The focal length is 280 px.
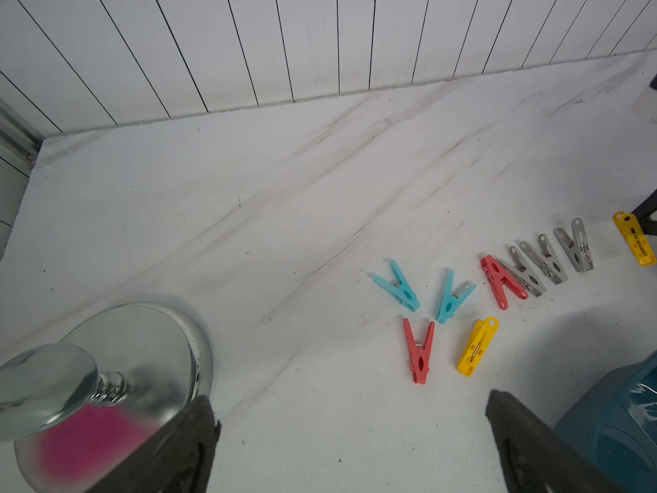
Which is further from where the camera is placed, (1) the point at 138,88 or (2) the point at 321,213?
(1) the point at 138,88

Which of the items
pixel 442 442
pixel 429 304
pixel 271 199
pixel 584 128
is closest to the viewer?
pixel 442 442

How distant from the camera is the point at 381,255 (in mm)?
310

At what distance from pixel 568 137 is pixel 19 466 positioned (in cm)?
66.8

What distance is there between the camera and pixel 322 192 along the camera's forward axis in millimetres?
351

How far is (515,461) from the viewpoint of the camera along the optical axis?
0.08m

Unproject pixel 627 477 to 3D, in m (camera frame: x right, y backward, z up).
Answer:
(0.247, -0.213, -0.179)

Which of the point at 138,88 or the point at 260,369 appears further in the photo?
the point at 138,88

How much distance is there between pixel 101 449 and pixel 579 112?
67.8cm

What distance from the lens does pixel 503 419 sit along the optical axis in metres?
0.08

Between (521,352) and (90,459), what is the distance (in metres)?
0.38

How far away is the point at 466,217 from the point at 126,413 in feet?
1.25

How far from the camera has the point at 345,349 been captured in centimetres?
26.8

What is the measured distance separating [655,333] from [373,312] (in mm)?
288

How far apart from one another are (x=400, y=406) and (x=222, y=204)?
0.934ft

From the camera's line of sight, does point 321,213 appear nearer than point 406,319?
No

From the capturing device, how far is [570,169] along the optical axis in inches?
13.91

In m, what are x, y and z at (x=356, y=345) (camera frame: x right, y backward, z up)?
(0.028, -0.270, -0.090)

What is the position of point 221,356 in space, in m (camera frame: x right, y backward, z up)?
(-0.100, -0.270, -0.098)

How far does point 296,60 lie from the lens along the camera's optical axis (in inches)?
15.94

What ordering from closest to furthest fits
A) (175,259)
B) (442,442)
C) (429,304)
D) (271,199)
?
(442,442) → (429,304) → (175,259) → (271,199)

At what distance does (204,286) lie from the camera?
30.1cm

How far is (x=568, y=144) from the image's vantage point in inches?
14.72
